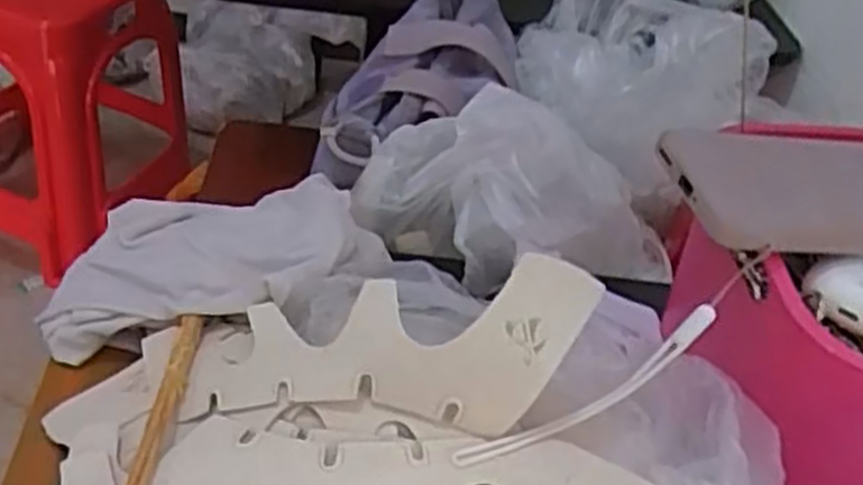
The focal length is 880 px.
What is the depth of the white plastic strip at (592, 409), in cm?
38.4
